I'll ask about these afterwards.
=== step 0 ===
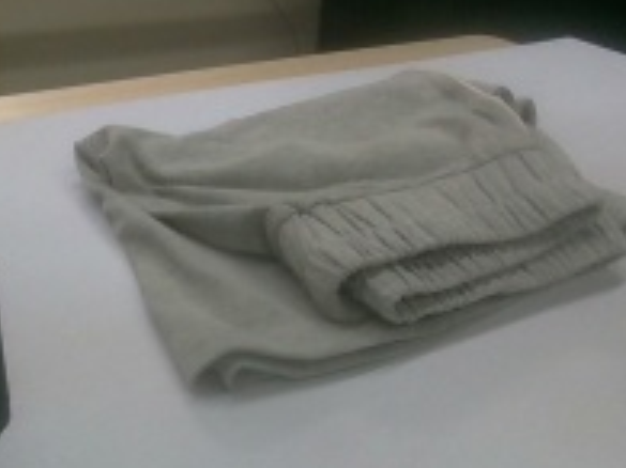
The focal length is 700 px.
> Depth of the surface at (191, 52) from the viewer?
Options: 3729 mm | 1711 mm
1711 mm
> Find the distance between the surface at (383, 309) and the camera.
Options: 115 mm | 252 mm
252 mm
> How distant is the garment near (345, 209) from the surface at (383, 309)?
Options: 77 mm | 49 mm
49 mm
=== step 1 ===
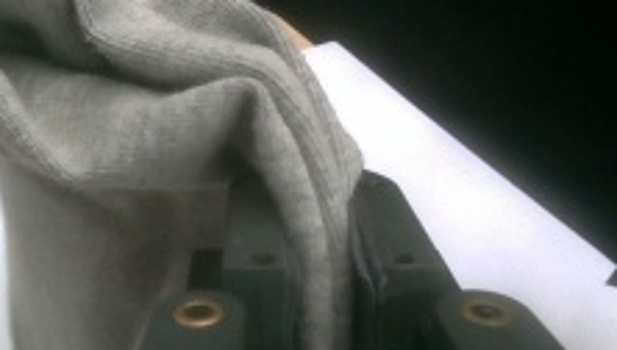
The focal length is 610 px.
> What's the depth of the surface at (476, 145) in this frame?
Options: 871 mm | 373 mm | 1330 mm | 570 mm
1330 mm
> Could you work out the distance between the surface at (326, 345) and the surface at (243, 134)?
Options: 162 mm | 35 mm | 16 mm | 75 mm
35 mm
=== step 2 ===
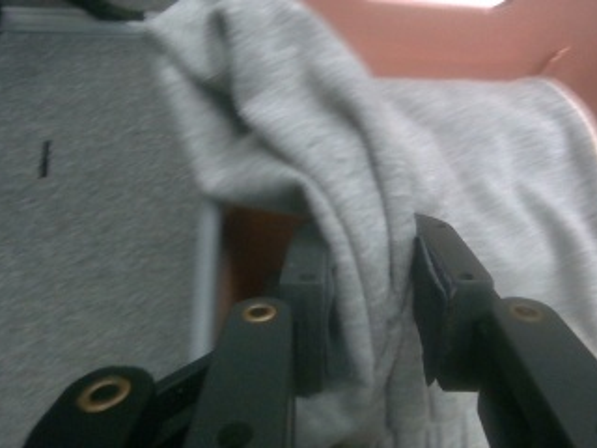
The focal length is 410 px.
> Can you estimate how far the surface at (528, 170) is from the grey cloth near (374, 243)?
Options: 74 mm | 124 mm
124 mm
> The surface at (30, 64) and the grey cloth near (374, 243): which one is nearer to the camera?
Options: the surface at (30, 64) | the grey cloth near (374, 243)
the grey cloth near (374, 243)
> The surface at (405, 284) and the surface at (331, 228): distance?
22 mm
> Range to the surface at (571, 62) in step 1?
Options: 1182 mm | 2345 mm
1182 mm
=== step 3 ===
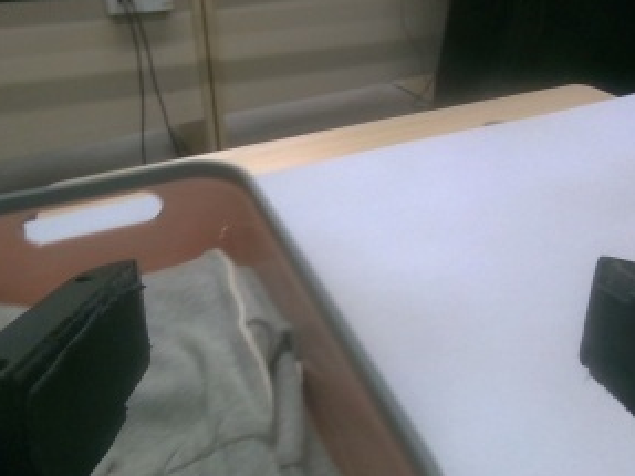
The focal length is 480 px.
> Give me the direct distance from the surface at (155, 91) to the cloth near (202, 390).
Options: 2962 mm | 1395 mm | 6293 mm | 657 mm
1395 mm
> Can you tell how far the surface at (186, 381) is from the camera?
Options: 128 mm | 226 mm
226 mm
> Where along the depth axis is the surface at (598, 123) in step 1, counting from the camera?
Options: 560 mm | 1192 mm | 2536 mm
1192 mm
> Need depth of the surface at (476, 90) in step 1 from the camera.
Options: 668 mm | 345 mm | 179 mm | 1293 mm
1293 mm
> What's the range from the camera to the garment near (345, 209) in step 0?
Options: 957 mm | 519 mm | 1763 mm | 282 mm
282 mm
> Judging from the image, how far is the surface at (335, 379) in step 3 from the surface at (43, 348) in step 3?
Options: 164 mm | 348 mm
164 mm
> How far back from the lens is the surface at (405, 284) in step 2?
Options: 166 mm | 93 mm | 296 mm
93 mm
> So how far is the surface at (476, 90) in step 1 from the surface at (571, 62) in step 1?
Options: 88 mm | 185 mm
185 mm
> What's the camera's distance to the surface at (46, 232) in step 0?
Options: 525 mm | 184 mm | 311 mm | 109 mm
311 mm
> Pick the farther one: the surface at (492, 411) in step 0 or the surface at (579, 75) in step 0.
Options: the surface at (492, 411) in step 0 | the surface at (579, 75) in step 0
the surface at (579, 75) in step 0
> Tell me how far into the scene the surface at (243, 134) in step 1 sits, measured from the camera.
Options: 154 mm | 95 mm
95 mm
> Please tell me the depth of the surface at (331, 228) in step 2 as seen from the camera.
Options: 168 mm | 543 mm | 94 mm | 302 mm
94 mm
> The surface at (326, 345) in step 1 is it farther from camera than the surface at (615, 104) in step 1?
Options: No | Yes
No
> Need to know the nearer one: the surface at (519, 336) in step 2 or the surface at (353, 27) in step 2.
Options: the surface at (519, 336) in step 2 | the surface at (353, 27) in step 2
the surface at (519, 336) in step 2
